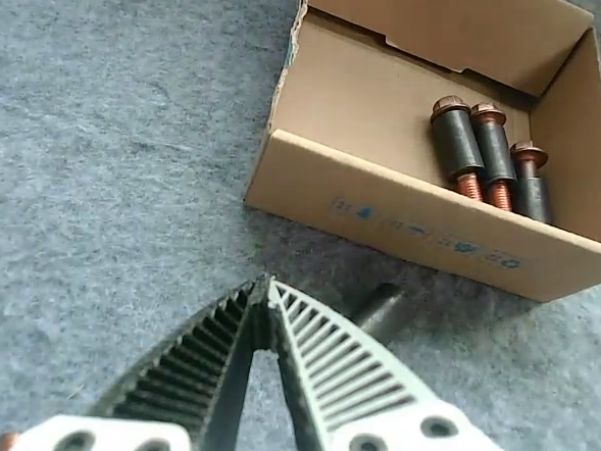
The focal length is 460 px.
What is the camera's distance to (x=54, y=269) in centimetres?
16.7

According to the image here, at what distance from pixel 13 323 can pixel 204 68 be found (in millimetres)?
141

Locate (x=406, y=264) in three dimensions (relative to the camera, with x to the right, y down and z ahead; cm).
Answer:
(4.8, 1.8, 20.9)

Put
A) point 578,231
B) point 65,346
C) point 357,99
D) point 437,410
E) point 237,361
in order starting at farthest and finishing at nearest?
point 357,99 > point 578,231 > point 65,346 > point 237,361 > point 437,410

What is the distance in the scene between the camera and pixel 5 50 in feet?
0.66

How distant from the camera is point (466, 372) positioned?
194 millimetres

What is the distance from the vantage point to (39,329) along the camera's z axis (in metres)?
0.16

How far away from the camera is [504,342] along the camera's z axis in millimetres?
206

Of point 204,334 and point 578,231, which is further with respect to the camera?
point 578,231

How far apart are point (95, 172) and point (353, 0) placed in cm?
16.4

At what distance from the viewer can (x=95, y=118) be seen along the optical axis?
199 millimetres

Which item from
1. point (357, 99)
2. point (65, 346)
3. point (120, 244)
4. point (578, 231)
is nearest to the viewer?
point (65, 346)

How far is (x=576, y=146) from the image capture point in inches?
9.20

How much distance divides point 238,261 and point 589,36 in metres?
0.23

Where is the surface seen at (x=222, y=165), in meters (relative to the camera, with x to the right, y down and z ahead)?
(-0.035, -0.027, 0.206)

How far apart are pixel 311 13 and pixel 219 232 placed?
0.15m

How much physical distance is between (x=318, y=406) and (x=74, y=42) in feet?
0.67

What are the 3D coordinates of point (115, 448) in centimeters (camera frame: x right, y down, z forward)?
(-2.8, 3.4, 7.0)

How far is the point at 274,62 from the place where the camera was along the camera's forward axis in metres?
0.24

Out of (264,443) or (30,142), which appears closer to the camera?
(264,443)

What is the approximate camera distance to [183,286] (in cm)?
17.7

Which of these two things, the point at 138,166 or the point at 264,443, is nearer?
the point at 264,443

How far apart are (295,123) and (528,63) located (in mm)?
145
